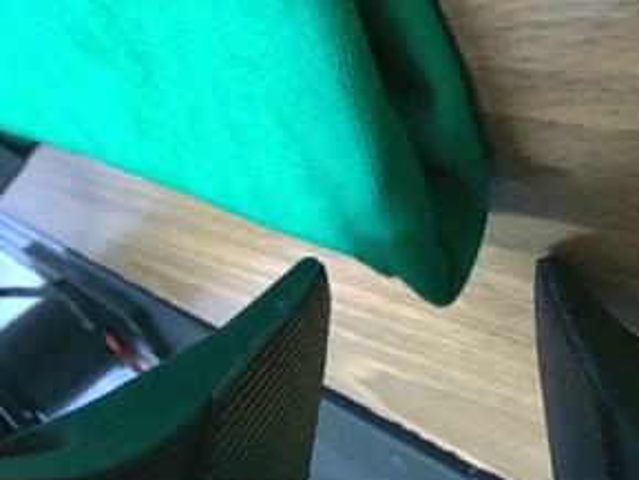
Compared with the spot at pixel x=564, y=45, is the spot at pixel x=14, y=56 farther from the camera? Reply YES or NO.
YES
Compared with the spot at pixel x=129, y=355, is the spot at pixel x=233, y=1 farther from the camera? Reply YES or NO.
NO
Compared with the spot at pixel x=244, y=74, is the spot at pixel x=89, y=390 farther from the camera? Reply YES or NO.
YES
In this picture, how far from the camera is the spot at pixel x=228, y=182? Measure in inches.
The camera is 7.3 inches from the spot at pixel x=228, y=182.
I need the actual distance from the spot at pixel x=244, y=74 to the spot at pixel x=564, y=45, not the on-screen one. Measure in inches.
2.3 inches or so.
Determine the distance from the spot at pixel x=228, y=182 to the spot at pixel x=129, y=355. Measure in inches.
approx 15.7 inches
